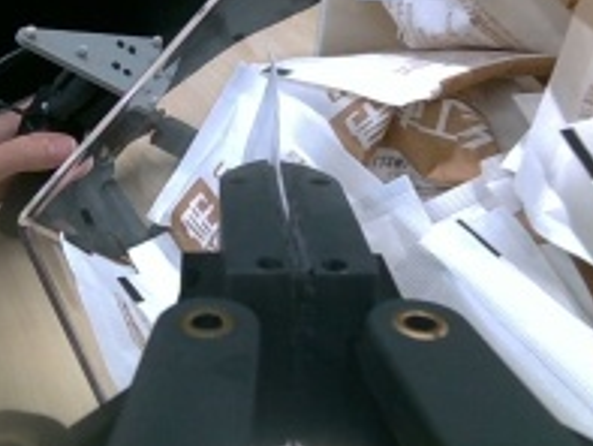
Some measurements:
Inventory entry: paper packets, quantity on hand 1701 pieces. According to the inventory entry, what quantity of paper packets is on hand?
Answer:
The entry lists 1701 pieces on hand.
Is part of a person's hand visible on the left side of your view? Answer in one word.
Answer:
Yes
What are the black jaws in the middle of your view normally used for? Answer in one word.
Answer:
Gripping
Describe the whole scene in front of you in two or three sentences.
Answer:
A black two-fingered gripper reaches into a heap of white paper packets with brown printed markings, and a thin white edge shows between its fingertips. On the left, beyond a clear panel edge, there are fingers and a grey metal plate with holes. A light brown surface is visible around the pile.
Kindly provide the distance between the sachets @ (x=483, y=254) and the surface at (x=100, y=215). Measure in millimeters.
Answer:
103 millimeters
